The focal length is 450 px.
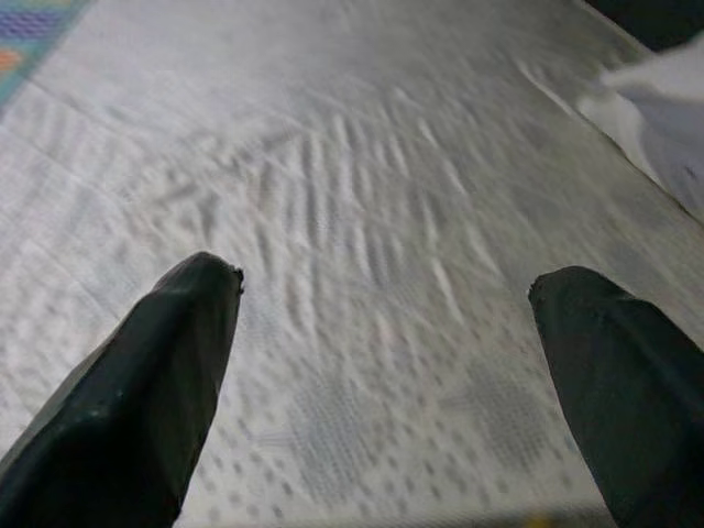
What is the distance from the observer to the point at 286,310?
1.518ft

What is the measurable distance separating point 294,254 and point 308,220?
6.1cm

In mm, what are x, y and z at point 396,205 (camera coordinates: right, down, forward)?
(56, -71, 589)

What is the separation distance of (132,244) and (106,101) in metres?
0.355

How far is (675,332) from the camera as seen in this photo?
6.9 cm

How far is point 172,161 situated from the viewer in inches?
24.81

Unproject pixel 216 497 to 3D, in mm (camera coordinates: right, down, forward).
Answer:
(-106, 182, 342)

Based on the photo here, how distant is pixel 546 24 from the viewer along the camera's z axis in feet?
3.564

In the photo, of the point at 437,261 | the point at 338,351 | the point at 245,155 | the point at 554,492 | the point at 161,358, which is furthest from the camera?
the point at 245,155

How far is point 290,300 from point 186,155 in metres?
0.308

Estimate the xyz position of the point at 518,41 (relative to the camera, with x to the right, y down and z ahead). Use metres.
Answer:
(0.370, -0.490, 1.009)

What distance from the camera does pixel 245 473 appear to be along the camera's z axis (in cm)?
35.5

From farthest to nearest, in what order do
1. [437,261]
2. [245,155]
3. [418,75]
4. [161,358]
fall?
[418,75]
[245,155]
[437,261]
[161,358]

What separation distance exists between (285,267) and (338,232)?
3.27 inches

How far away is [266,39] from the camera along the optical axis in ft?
3.059

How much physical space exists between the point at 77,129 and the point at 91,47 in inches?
11.59

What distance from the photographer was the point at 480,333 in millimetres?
457

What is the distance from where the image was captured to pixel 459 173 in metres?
0.648

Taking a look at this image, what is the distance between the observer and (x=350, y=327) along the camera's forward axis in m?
0.453

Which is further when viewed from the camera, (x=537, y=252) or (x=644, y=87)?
(x=644, y=87)

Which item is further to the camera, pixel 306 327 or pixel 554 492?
pixel 306 327

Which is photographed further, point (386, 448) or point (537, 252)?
point (537, 252)

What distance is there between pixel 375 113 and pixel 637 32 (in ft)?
2.403
